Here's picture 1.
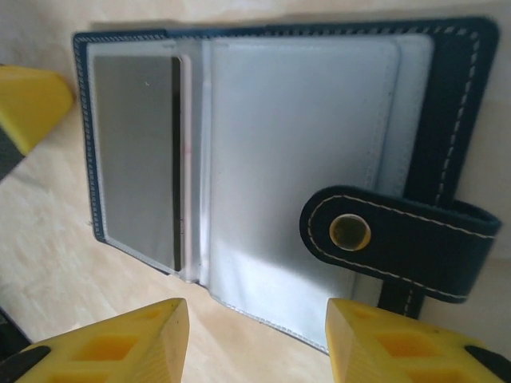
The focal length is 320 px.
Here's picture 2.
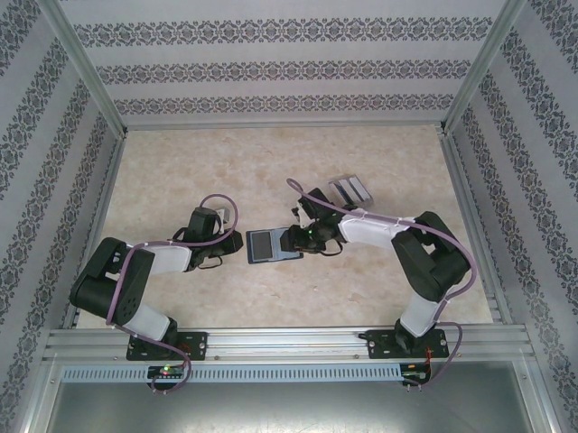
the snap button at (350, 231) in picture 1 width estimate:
0.010 meters.
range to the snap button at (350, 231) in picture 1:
0.081 meters.
